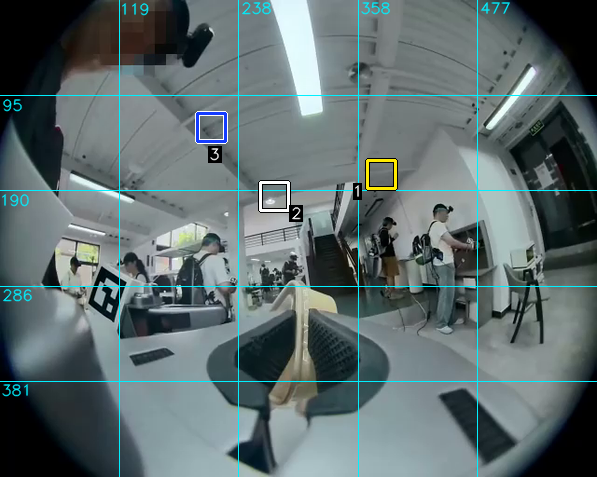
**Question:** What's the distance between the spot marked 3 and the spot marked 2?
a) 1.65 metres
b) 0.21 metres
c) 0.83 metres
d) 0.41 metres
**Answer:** a) 1.65 metres

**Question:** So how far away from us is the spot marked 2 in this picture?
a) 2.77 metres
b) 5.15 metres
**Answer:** a) 2.77 metres

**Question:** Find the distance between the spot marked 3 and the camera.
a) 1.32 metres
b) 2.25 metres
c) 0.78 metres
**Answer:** a) 1.32 metres

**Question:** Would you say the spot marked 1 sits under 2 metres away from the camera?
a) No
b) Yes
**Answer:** a) No

